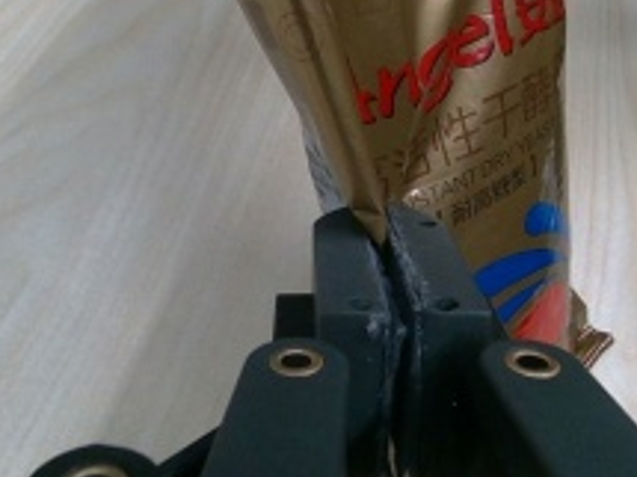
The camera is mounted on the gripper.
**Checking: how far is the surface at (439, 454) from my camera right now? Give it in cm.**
about 7.8 centimeters

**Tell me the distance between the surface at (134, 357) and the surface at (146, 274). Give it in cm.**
about 2.3 centimeters

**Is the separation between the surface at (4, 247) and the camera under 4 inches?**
no

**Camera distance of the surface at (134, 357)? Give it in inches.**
about 6.1 inches

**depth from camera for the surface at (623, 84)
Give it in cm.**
about 24.7 centimeters

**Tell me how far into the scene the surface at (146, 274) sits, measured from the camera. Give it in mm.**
about 168 millimeters

